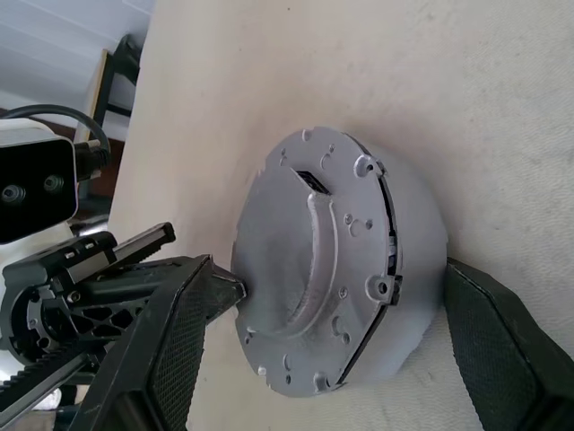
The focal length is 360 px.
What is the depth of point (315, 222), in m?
0.101
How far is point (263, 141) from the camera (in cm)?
20.5
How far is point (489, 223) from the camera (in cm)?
9.5
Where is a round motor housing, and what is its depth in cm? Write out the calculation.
Location: (339, 249)
Edge pixels: (339, 132), (339, 386)
Span in the image = 386 - 132 = 254 px
Actual span ≈ 7.1 cm
Depth = focal length × actual span / span in the image = 360 × 7.1 / 254 = 10.1 cm
